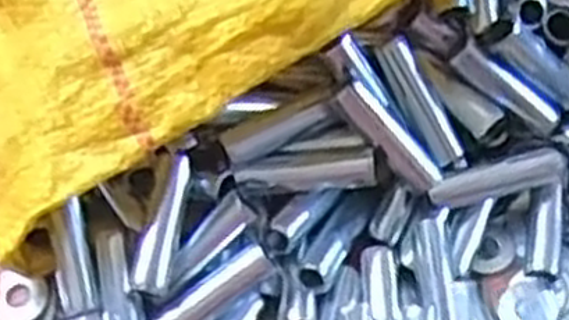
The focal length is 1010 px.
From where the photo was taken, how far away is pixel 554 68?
32.5 cm

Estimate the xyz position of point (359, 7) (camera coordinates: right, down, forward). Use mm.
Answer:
(20, -41, 275)

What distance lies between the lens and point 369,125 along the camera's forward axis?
31.1 cm

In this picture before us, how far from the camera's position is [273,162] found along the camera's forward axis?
0.314m

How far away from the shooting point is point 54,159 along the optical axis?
28.2cm

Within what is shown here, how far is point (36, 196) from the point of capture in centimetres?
27.9

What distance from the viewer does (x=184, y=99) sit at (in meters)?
0.277

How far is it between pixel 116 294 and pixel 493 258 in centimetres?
12.2

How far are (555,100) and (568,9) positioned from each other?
0.030m

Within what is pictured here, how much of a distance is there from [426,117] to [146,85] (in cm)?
9.1

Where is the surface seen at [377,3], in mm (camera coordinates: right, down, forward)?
(25, -42, 276)

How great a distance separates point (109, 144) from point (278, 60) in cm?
5.3

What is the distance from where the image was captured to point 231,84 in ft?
0.900

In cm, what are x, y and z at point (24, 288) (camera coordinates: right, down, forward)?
(-8.1, 4.0, 31.4)

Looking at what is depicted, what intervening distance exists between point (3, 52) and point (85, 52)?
4.3cm

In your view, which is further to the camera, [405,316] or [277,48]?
[405,316]

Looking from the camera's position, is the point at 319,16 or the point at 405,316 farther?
the point at 405,316

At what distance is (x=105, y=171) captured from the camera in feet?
0.928

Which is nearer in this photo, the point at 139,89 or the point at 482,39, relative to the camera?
the point at 139,89

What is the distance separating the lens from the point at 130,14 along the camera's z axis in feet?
0.941

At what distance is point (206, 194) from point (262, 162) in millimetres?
20
